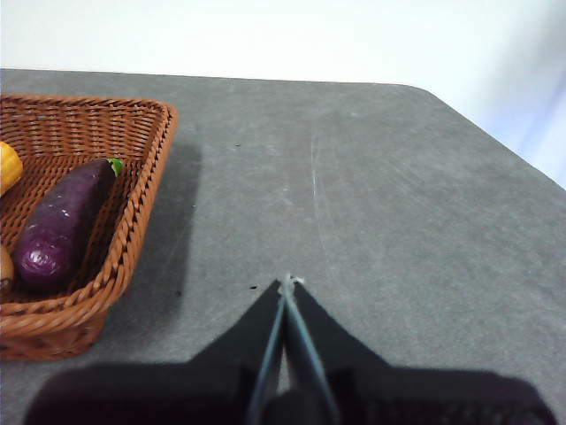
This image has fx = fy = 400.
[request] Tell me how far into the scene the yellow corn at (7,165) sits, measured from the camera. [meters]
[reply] approximately 0.314m
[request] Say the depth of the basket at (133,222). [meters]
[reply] approximately 0.240m
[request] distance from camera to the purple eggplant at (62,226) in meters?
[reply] approximately 0.251m
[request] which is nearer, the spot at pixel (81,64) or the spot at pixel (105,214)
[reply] the spot at pixel (105,214)
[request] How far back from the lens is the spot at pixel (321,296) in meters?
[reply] approximately 0.292m
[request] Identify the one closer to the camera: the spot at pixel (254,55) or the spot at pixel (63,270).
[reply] the spot at pixel (63,270)
